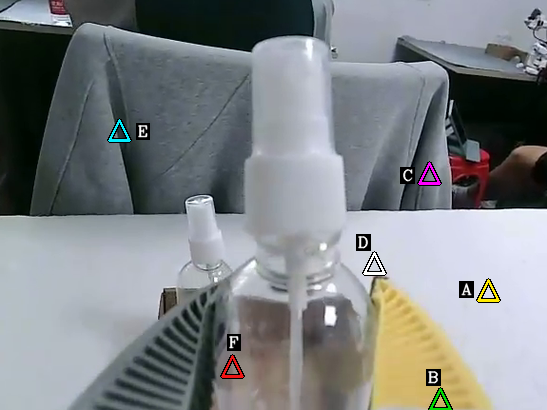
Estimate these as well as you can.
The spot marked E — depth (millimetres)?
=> 551 mm
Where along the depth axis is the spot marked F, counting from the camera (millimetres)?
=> 103 mm
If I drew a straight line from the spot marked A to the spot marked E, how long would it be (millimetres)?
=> 470 mm
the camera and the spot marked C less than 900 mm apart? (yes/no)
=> yes
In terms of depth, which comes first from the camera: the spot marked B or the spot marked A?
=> the spot marked B
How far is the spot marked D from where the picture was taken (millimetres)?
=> 470 mm
